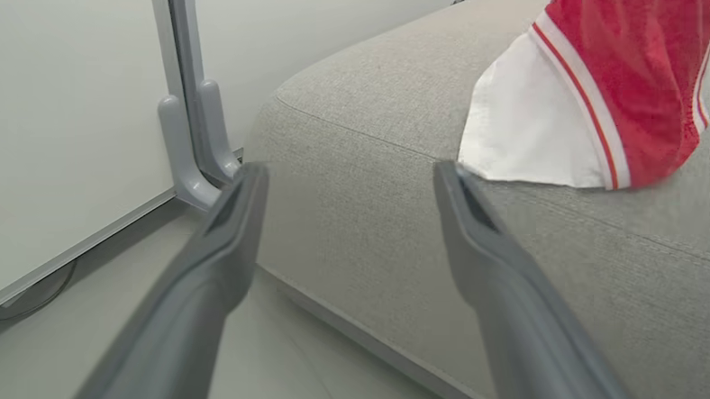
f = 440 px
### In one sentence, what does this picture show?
Two grey gripper fingers reach toward a grey upholstered piece of furniture with a red and white piece of fabric lying on it, beside white panels and a pale floor.

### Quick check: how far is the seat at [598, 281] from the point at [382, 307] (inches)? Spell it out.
eight inches

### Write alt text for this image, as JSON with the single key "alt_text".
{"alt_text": "Gripper's view of a red and white cloth item on a grey upholstered surface"}

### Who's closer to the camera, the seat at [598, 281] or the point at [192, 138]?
the seat

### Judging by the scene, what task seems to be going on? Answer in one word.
Tidying

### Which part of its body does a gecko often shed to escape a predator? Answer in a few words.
Its tail

